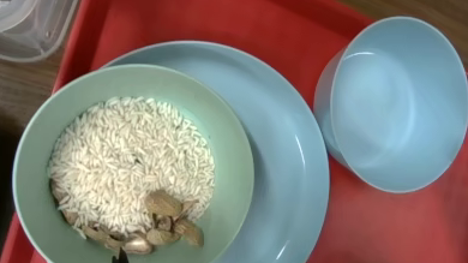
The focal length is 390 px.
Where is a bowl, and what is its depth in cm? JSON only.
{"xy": [393, 100], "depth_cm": 31.6}
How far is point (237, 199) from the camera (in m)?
0.234
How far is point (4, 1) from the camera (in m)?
0.208
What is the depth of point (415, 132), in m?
0.314
